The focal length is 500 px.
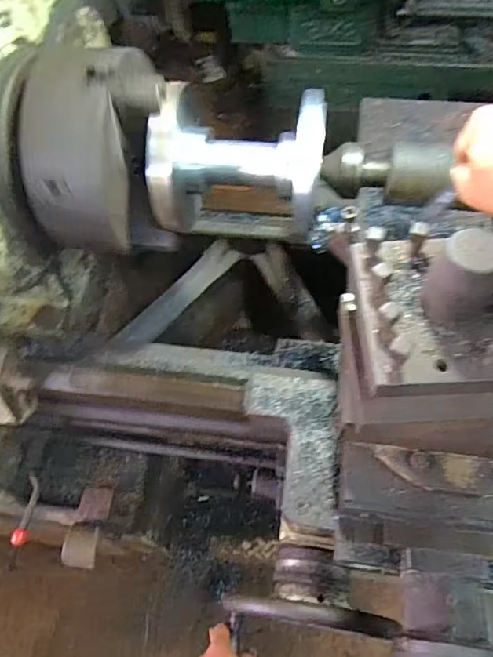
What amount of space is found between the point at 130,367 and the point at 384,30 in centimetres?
163.6

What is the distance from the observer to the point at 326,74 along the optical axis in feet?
6.130

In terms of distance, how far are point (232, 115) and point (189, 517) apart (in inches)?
78.24

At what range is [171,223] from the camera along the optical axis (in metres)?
0.561

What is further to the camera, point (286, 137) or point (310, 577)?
point (310, 577)

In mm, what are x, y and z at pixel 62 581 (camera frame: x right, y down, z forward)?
(-488, 672, 1328)

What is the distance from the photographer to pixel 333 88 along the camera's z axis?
1911mm

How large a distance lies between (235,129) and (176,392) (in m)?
2.204

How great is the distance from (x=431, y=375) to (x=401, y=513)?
0.203 m

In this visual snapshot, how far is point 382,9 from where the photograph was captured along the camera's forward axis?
1687 mm

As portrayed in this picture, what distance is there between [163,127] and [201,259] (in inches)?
15.43

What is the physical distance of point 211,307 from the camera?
1.006 meters

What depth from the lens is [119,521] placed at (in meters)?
0.986

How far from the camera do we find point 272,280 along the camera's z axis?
89.8 centimetres

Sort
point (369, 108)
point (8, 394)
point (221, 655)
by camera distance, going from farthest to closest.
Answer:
point (369, 108), point (8, 394), point (221, 655)

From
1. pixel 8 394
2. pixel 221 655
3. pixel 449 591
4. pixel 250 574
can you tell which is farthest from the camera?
pixel 250 574

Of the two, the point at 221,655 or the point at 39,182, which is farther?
the point at 221,655

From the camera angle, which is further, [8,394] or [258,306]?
[258,306]

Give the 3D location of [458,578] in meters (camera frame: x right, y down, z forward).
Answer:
(0.210, 0.248, 0.496)

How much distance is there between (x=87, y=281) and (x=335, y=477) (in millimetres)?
480

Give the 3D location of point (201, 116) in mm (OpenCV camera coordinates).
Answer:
(-232, -1090, 2570)

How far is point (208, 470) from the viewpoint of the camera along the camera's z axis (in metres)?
1.417

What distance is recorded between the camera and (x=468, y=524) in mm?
507
